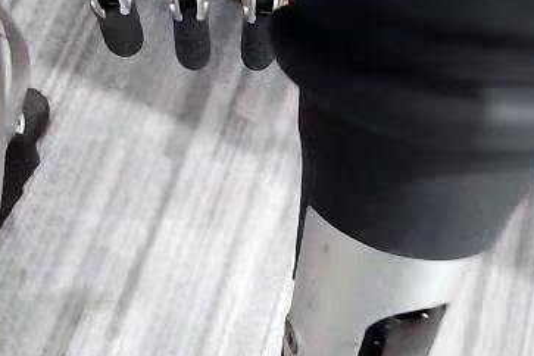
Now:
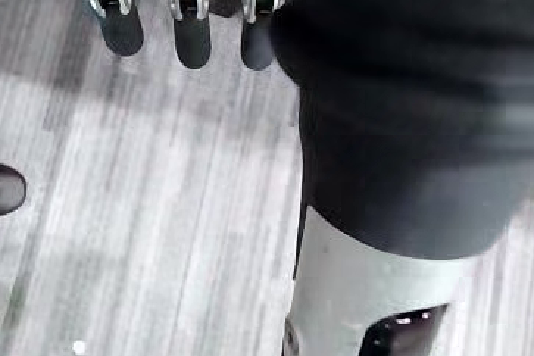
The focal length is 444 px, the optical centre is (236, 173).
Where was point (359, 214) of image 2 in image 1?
on the gripper
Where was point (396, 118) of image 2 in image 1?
on the gripper
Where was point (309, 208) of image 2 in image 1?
on the gripper
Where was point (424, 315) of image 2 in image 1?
on the gripper
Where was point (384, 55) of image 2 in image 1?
on the gripper
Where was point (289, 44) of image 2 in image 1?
on the gripper
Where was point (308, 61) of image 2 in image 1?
on the gripper
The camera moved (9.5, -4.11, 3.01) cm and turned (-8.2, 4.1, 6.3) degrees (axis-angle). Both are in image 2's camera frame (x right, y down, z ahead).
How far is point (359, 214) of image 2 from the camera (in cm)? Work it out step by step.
Match in image 1: it moves with the camera, so can't triangulate
Depth by eye ~ 7.5 cm
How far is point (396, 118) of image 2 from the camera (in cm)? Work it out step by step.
Match in image 1: it moves with the camera, so can't triangulate
Depth by eye ~ 6.3 cm
